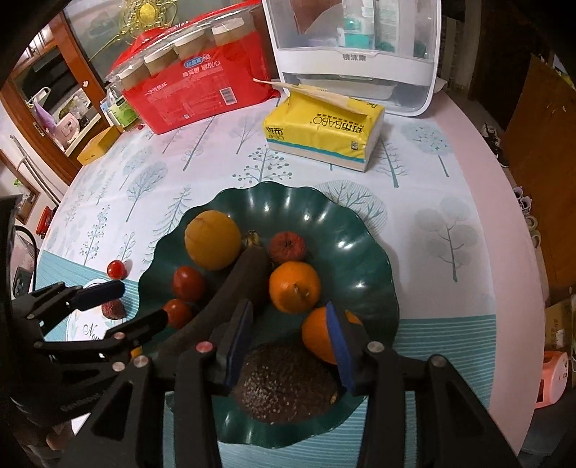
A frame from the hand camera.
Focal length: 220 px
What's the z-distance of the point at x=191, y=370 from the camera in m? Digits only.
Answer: 0.065
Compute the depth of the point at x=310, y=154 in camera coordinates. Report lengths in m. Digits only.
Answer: 0.250
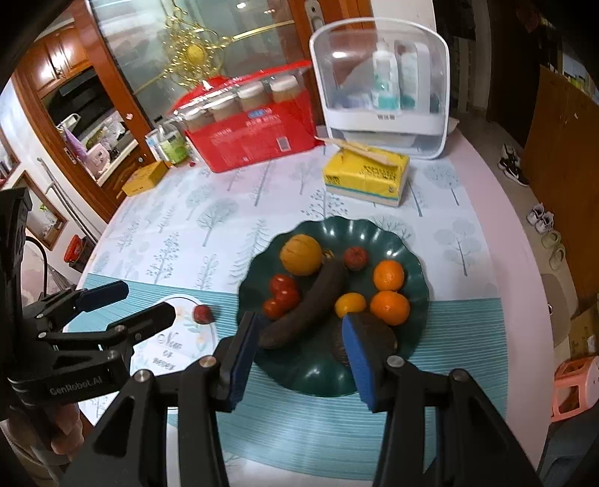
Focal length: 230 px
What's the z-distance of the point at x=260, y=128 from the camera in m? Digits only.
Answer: 0.425
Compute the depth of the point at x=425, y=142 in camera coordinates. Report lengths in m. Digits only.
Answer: 0.373
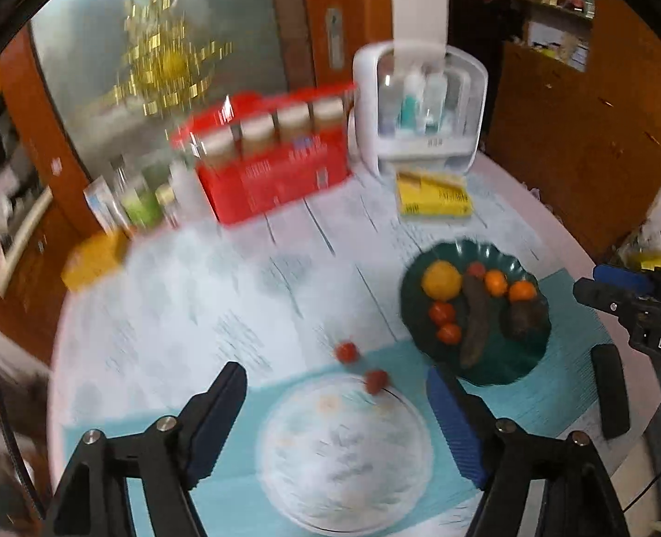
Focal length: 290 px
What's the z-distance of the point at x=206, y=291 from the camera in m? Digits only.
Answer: 0.437
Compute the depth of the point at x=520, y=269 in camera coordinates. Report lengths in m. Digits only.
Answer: 0.385
